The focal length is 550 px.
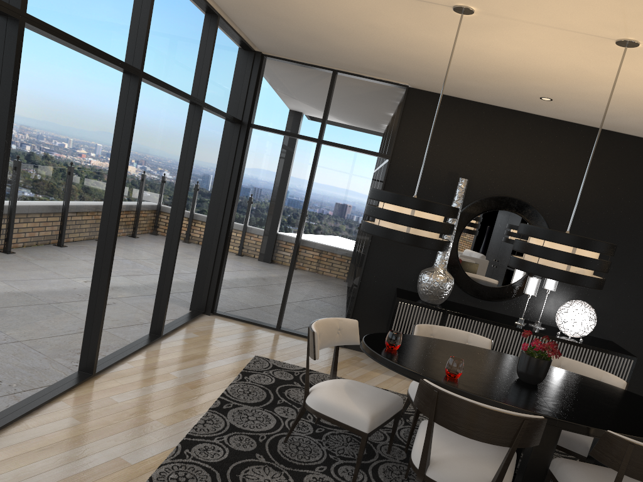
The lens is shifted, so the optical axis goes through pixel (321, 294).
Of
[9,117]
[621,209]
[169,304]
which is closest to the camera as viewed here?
[9,117]

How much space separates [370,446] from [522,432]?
51.7 inches

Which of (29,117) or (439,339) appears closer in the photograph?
(29,117)

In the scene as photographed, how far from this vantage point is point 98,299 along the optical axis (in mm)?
3699

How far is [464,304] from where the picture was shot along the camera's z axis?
5.72 m

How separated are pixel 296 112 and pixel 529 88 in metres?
2.25

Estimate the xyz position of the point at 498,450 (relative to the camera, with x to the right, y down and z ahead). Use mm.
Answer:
(974, 865, 3056)

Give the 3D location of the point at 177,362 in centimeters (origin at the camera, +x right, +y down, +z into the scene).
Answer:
(-116, 55, 445)

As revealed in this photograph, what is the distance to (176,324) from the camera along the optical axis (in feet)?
17.4

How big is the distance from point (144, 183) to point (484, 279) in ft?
11.3

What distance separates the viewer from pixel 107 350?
159 inches

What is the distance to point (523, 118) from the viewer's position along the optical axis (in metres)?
5.37

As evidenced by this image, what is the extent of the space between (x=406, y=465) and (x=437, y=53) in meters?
2.93

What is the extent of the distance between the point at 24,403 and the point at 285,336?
9.78 feet

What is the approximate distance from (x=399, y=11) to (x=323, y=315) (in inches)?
128

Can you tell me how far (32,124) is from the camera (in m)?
2.66

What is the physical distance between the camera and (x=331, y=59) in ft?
16.7

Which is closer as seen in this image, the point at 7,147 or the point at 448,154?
the point at 7,147

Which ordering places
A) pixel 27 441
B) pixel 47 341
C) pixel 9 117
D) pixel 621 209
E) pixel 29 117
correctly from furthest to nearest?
1. pixel 621 209
2. pixel 47 341
3. pixel 27 441
4. pixel 29 117
5. pixel 9 117

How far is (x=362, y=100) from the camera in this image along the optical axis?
5.52m

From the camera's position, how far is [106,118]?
327 centimetres

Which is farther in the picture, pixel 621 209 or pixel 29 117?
pixel 621 209

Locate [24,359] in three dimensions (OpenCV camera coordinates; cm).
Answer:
(-165, 36, 308)
